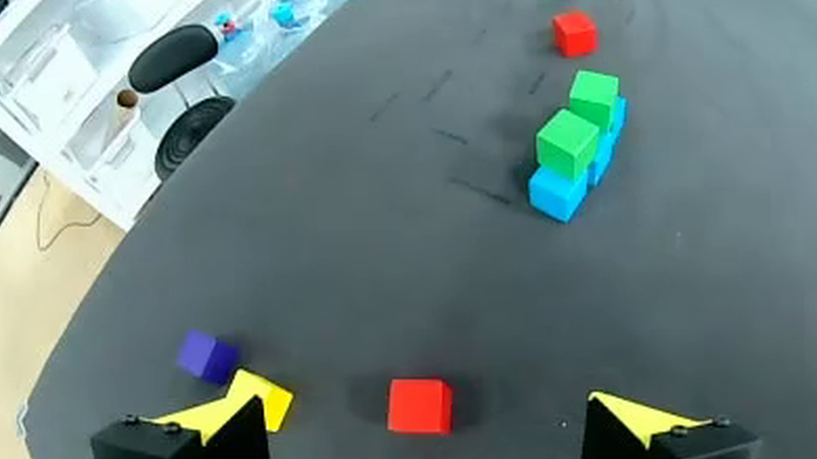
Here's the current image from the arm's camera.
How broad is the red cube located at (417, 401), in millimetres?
34 millimeters.

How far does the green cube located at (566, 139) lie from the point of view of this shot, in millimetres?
258 millimeters.

